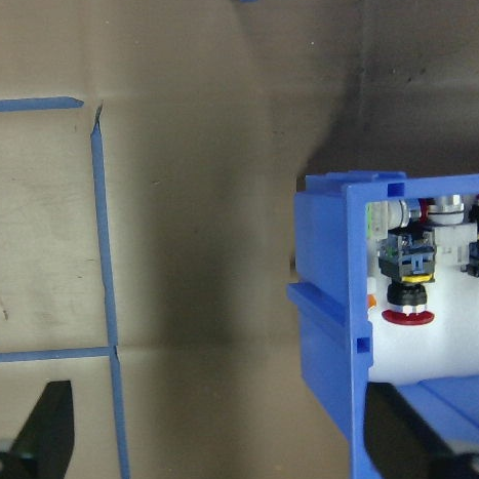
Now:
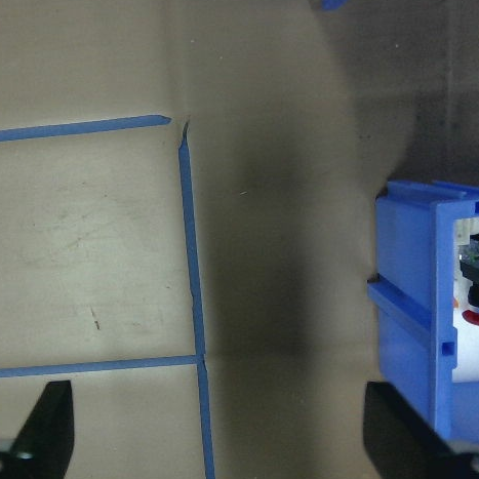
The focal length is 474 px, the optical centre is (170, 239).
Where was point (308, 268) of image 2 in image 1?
[221, 261]
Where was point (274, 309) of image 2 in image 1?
[187, 301]
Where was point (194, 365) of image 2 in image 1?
[106, 357]
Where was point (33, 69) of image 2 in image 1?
out of view
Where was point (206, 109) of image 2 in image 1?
[121, 94]
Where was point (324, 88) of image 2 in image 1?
[240, 80]
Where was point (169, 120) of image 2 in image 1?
[81, 103]
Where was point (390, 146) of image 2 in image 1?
[304, 142]
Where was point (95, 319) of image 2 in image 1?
[3, 308]
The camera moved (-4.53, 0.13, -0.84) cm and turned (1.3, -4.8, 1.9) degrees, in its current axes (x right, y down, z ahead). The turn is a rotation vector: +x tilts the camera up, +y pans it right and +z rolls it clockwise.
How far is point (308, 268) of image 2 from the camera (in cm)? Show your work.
Same point in image 1: (221, 261)
Lens distortion: small
With the camera's turn undone = (221, 261) rotated by (-1.3, 4.8, -1.9) degrees = (263, 270)
Shift in x = 263 − 308 = -45 px
Pixels from centre = 263 − 170 = 93 px
Depth = (focal length × move right − pixels from centre × move ahead) / shift = (474 × (-4.53) − 93 × (-0.84)) / (-45) = (-2147.22 − (-78.12)) / (-45) = -2069.1 / (-45) = 46.0 cm
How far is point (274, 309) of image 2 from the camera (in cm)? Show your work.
Same point in image 1: (187, 301)
Lens distortion: small
With the camera's turn undone = (187, 301) rotated by (-1.3, 4.8, -1.9) degrees = (229, 311)
Shift in x = 229 − 274 = -45 px
Pixels from centre = 229 − 170 = 59 px
Depth = (focal length × move right − pixels from centre × move ahead) / shift = (474 × (-4.53) − 59 × (-0.84)) / (-45) = (-2147.22 − (-49.56)) / (-45) = -2097.66 / (-45) = 46.6 cm
